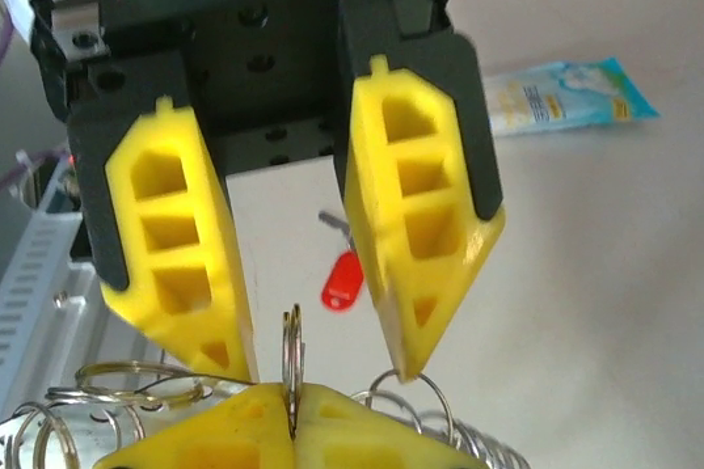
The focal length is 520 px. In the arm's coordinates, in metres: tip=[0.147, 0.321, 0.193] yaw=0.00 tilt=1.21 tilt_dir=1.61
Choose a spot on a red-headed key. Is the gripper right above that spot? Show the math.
Red-headed key: pixel (342, 281)
Going straight down, the gripper lands: below the picture
Offset right in the picture ≈ 0.018 m
Offset up in the picture ≈ 0.159 m
Picture right, in the arm's axes = (cos(yaw), sin(yaw)) = (cos(0.00), sin(0.00)) = (1.000, 0.000)
Picture up, in the arm's axes = (-sin(yaw), cos(yaw)) = (0.000, 1.000)
Move = offset right · picture right + offset up · picture up = 0.018 · (1.000, 0.000) + 0.159 · (0.000, 1.000) = (0.018, 0.159) m
New position = tip + move = (0.147, 0.321) + (0.018, 0.159) = (0.165, 0.480) m
Length of the move = √(0.018² + 0.159²) = 0.160 m
Lined up (within 0.02 m)? 0.160 ≥ 0.02, so no
